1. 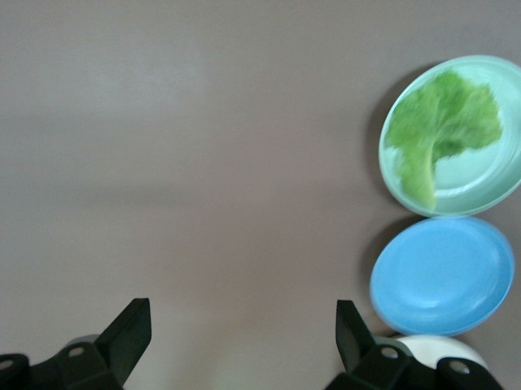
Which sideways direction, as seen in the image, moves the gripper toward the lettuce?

Right

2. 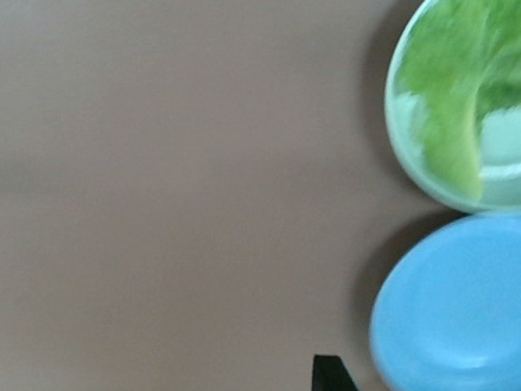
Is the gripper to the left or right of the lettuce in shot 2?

Left

